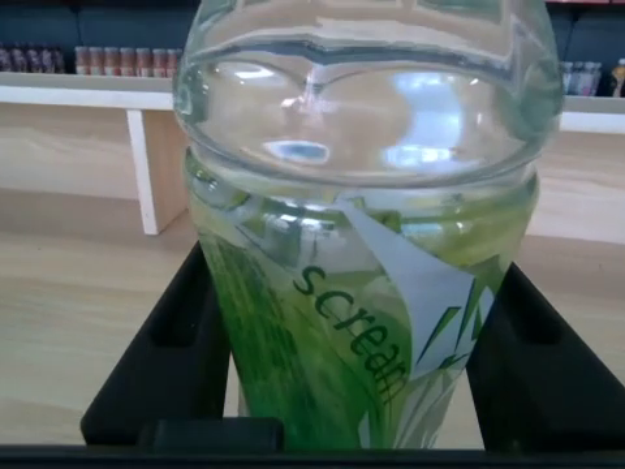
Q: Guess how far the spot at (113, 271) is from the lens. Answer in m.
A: The spot at (113, 271) sits about 0.445 m away.
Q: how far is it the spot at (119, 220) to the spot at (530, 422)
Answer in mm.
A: ~568 mm
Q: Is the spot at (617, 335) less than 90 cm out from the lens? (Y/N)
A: Y
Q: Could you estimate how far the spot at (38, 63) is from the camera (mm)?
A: It's about 1886 mm away.
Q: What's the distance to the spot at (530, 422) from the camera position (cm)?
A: Looks like 7.0 cm.
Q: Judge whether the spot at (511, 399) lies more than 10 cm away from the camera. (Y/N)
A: N
